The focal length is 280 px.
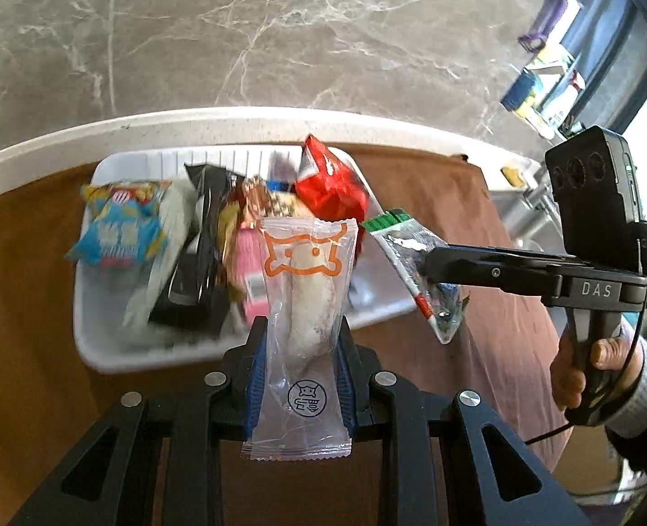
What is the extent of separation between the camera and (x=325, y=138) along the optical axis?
1.108 feet

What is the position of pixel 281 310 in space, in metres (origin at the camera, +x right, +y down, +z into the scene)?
(-0.018, 0.020, 0.118)

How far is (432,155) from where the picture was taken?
0.468 meters

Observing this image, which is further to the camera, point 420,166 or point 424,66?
point 420,166

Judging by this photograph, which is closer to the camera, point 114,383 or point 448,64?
point 114,383

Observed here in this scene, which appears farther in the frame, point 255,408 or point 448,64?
point 448,64

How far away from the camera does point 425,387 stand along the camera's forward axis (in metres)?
0.241

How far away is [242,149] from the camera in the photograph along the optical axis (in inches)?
10.73

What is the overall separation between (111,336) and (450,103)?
1.748 feet

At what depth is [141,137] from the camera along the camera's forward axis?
0.213 m

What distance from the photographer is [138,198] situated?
0.161 meters

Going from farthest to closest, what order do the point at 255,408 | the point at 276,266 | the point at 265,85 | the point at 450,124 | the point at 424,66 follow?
the point at 450,124
the point at 424,66
the point at 265,85
the point at 276,266
the point at 255,408

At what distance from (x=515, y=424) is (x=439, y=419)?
1.101 feet

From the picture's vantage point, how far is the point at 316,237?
0.128 meters

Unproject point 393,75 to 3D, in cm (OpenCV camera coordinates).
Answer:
(9.4, -23.7, 29.6)

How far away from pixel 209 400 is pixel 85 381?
6.24 inches

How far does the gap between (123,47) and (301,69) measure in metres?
0.179

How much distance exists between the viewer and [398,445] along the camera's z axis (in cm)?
5.7

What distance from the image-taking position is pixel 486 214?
0.472 meters

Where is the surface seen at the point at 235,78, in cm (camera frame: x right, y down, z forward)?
(-8.2, -17.9, 22.2)

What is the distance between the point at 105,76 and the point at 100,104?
0.030 metres

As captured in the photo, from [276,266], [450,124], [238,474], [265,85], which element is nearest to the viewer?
[276,266]

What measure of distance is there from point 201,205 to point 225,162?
0.364 ft
